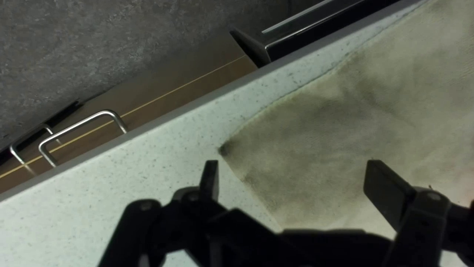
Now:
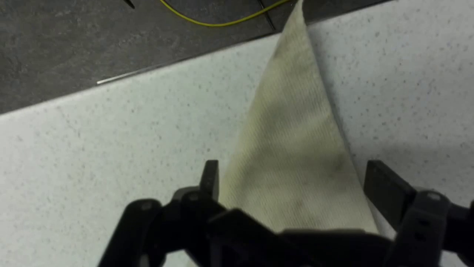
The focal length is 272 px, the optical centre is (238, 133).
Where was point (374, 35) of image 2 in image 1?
out of view
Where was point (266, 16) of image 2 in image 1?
out of view
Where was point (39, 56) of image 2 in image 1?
[18, 51]
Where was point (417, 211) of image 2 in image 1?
on the gripper
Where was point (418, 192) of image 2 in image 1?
on the gripper
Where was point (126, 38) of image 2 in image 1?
[117, 11]
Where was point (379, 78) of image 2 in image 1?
out of view
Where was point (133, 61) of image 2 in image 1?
[130, 36]
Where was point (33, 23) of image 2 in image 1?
[1, 13]
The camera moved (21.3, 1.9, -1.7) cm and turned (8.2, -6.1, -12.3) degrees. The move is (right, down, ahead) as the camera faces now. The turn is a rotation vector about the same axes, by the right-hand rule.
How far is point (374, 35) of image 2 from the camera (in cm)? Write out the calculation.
In image 1: out of view, so can't triangulate
Depth by eye ≈ 18.5 cm
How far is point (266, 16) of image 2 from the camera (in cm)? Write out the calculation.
In image 1: out of view, so can't triangulate
Depth by eye ≈ 103.5 cm
